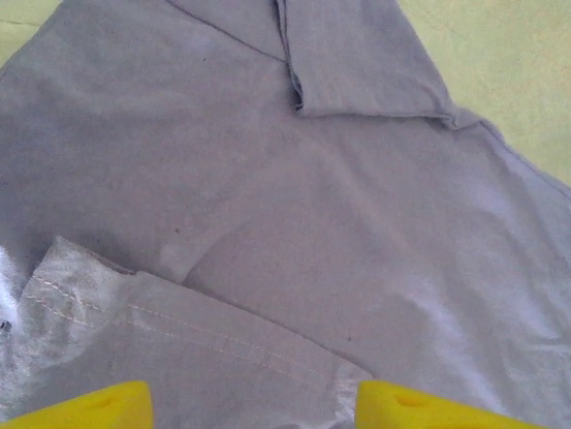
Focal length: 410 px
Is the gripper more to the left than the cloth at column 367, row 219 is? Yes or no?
Yes
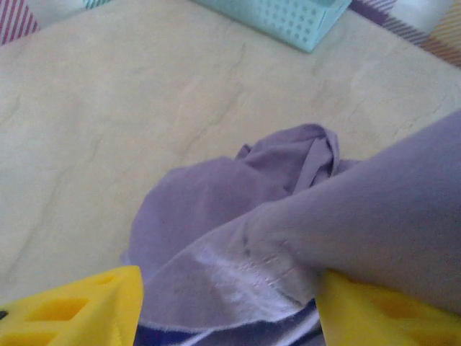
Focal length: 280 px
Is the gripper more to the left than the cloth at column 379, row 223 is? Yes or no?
Yes
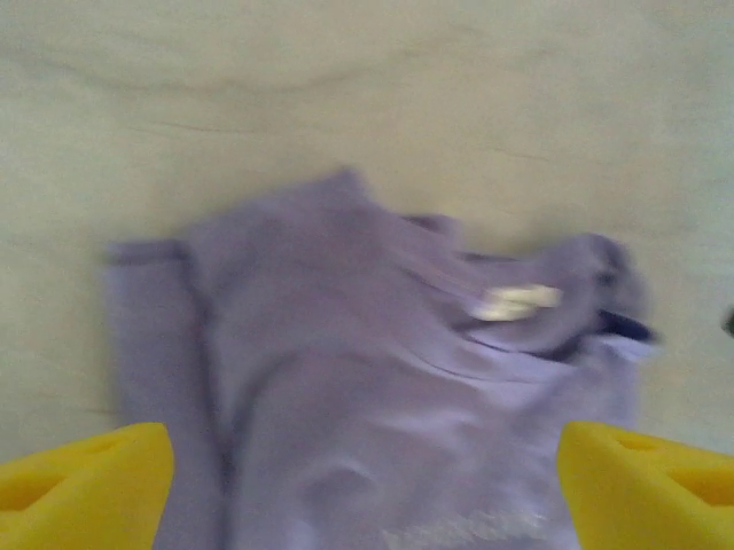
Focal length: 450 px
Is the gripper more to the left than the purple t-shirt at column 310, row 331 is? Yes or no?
No
